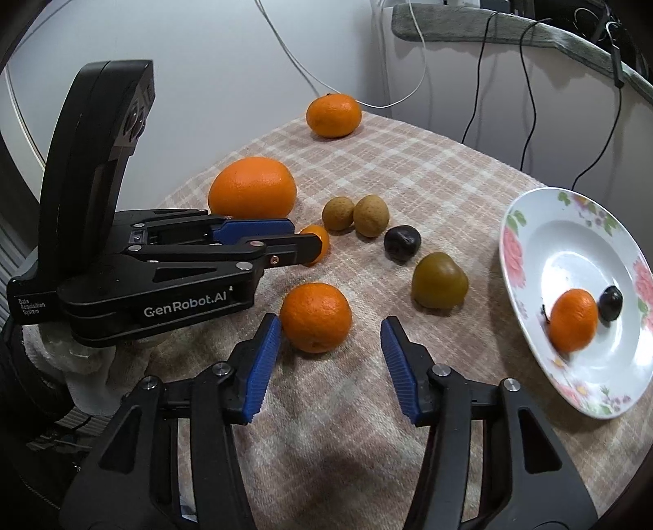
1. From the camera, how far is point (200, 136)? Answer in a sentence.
The distance from the camera to point (200, 136) is 0.301 m.
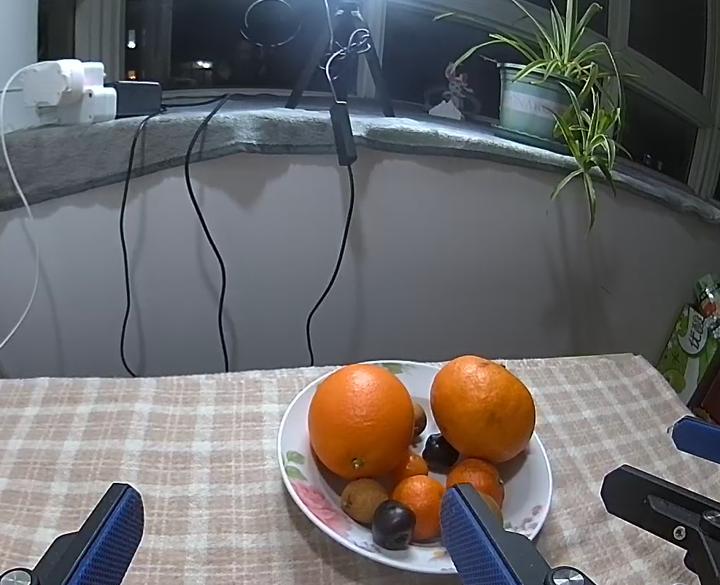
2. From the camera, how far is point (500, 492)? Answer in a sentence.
The distance from the camera to point (500, 492) is 0.237 m.
